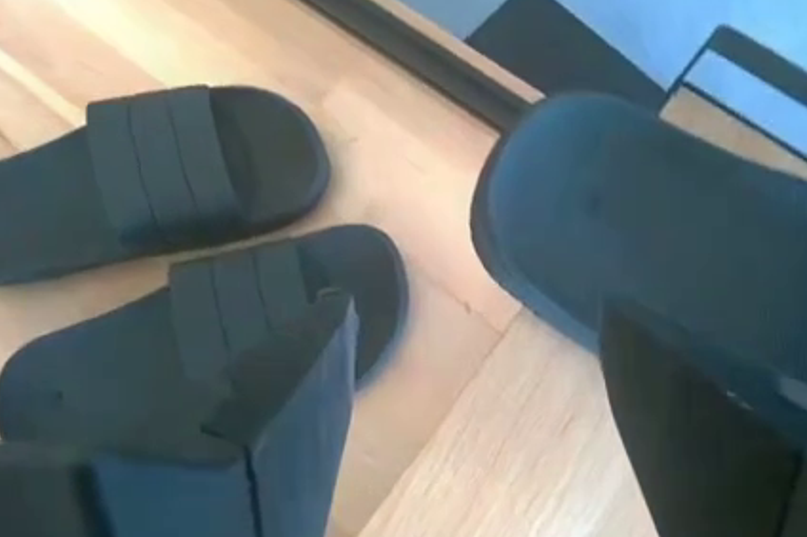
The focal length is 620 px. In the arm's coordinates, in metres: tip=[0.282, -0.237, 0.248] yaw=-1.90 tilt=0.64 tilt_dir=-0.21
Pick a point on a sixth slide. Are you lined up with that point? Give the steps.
Sixth slide: at (672, 235)
Spot straight below the gripper: (477, 372)
Offset right in the image: about 0.060 m
Offset up in the image: about 0.040 m
Image right, in the arm's axes = (cos(yaw), sin(yaw)) = (cos(-1.90), sin(-1.90)) = (-0.323, -0.946)
Image up, in the arm's axes = (-sin(yaw), cos(yaw)) = (0.946, -0.323)
Move = offset right * image right + offset up * image up = 0.060 * (-0.323, -0.946) + 0.040 * (0.946, -0.323) = (0.018, -0.070) m
New position = tip + move = (0.282, -0.237) + (0.018, -0.070) = (0.300, -0.307) m
Length of the move = sqrt(0.018^2 + (-0.070)^2) = 0.072 m
Lined up (within 0.02 m)? 0.072 >= 0.02, so no
